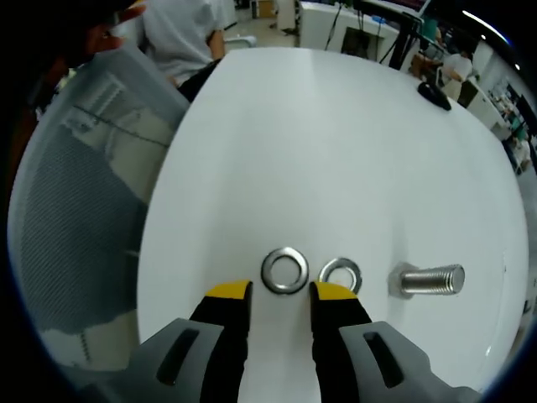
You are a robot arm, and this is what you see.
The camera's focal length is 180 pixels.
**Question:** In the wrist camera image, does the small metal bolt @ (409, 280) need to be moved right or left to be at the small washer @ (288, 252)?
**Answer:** left

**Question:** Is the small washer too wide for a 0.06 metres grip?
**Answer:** no

